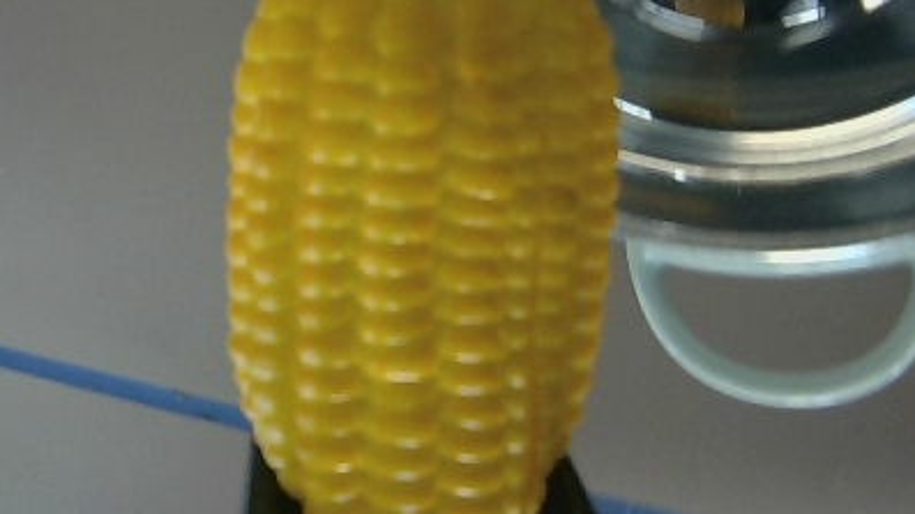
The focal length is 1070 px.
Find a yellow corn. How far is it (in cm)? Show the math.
Location: (422, 213)
Edge pixels: (231, 303), (602, 303)
Apparent size = 602 − 231 = 371 px
True size ≈ 4.4 cm
Depth = focal length × true size ÷ apparent size = 1070 × 4.4 ÷ 371 = 12.7 cm
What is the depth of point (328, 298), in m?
0.121
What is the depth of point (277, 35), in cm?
12.8
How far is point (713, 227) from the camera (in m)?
0.266
